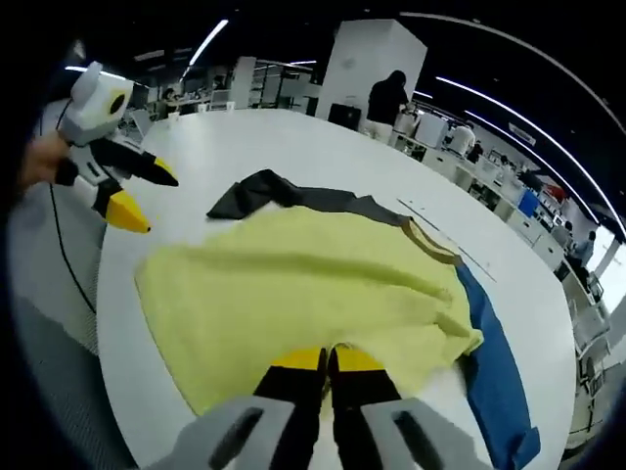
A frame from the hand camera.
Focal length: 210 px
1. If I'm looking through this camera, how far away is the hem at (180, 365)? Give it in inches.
4.7 inches
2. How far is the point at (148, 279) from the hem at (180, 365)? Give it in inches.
4.2 inches
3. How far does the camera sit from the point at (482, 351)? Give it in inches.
7.0 inches
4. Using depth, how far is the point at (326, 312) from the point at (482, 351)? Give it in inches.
8.1 inches
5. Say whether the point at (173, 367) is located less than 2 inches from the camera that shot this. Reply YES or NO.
NO
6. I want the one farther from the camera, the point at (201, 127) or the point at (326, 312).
the point at (201, 127)
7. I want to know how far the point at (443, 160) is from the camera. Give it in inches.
70.6 inches
